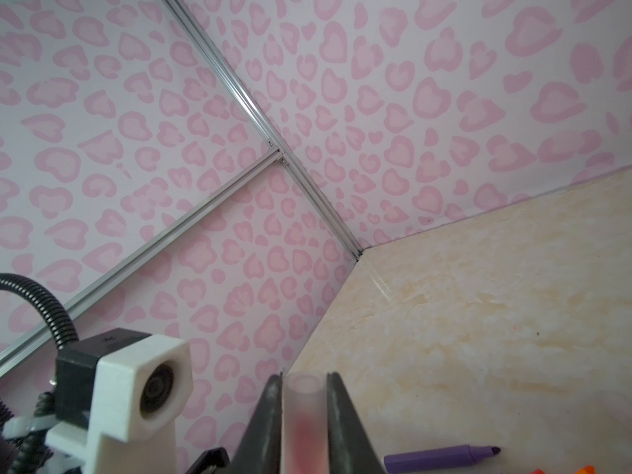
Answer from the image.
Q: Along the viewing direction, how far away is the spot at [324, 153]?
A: 75.5 centimetres.
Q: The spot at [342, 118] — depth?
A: 66.6 centimetres.
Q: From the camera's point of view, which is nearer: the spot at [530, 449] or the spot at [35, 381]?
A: The spot at [530, 449].
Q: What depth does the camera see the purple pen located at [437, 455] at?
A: 27.6 centimetres.
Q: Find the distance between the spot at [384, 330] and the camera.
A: 49.4 centimetres.
